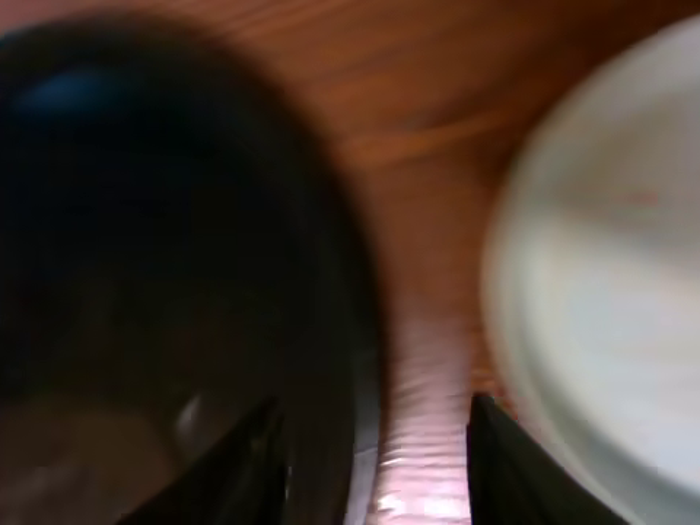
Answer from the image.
Prompt: Find which of the spot at <398, 178> and the spot at <8, 101> lies farther from the camera.
Response: spot at <8, 101>

Prompt: Is it more than 26 centimetres from the camera to the spot at <694, 130>? (yes/no)
Response: No

Prompt: the camera and the spot at <34, 490> less than 40 centimetres apart? (yes/no)
Response: Yes

Prompt: Can you tell me which is farther away, the spot at <277, 99> or the spot at <674, 395>?
Response: spot at <277, 99>

Prompt: What is the true 3D distance from the spot at <398, 178> to the spot at <34, 490> (cm)? Number only.
Response: 27.1

